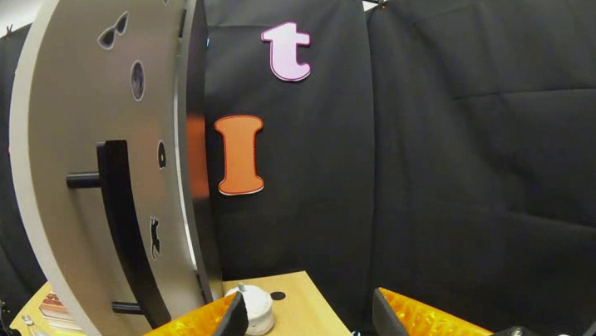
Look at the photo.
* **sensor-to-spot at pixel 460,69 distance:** 0.70 m
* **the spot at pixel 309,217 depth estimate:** 1.03 m
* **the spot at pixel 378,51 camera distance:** 1.06 m
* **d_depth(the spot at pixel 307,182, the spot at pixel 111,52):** 0.87 m
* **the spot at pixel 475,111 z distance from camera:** 0.67 m
